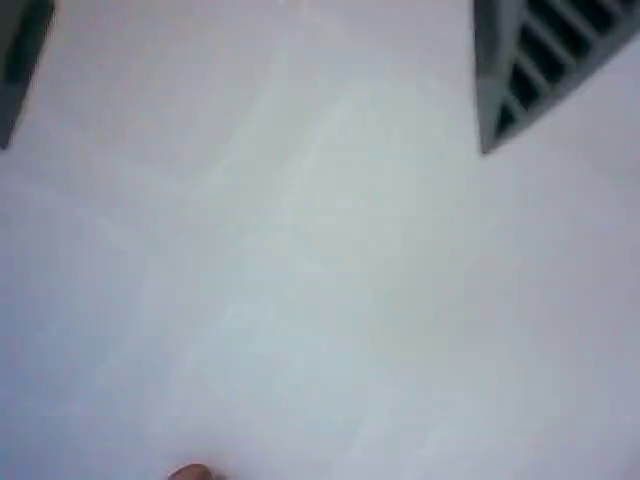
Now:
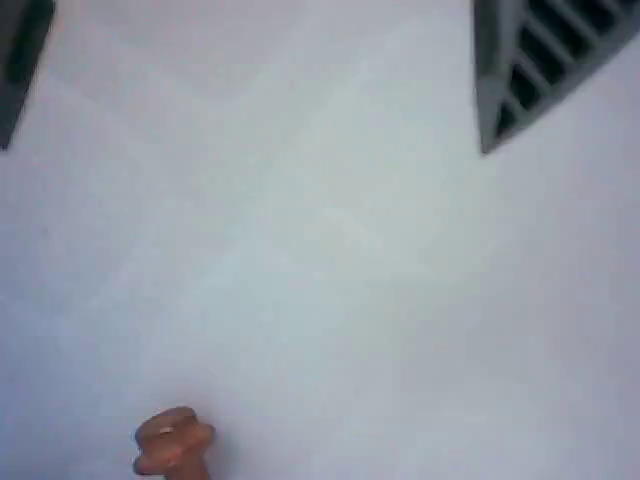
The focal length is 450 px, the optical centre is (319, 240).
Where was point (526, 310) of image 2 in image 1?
[530, 260]
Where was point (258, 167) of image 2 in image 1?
[264, 168]
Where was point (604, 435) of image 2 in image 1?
[625, 368]
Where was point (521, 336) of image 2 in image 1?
[528, 285]
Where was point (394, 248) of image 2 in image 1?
[397, 222]
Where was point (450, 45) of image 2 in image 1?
[421, 31]
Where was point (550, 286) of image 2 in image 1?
[549, 235]
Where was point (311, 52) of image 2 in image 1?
[296, 59]
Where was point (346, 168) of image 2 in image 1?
[343, 157]
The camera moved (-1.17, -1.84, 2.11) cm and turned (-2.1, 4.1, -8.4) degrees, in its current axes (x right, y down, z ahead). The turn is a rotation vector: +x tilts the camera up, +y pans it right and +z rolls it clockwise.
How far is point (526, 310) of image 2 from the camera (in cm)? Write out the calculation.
Same point in image 1: (530, 260)
Lens distortion: small
With the camera's turn undone = (530, 260) rotated by (2.1, -4.1, 8.4) degrees = (488, 271)
Disparity in y = 271 - 310 = -39 px
Pixels from centre = 271 - 240 = 31 px
Depth = (focal length * move down - pixels from centre * move ahead) / disparity = (450 * (-1.84) - 31 * 2.11) / (-39) = (-828 - 65.41) / (-39) = -893.41 / (-39) = 22.9 cm
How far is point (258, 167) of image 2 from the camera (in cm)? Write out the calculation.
Same point in image 1: (264, 168)
Lens distortion: small
With the camera's turn undone = (264, 168) rotated by (2.1, -4.1, 8.4) degrees = (243, 140)
Disparity in y = 140 - 167 = -27 px
Pixels from centre = 140 - 240 = -100 px
Depth = (focal length * move down - pixels from centre * move ahead) / disparity = (450 * (-1.84) - (-100) * 2.11) / (-27) = (-828 - (-211)) / (-27) = -617 / (-27) = 22.9 cm
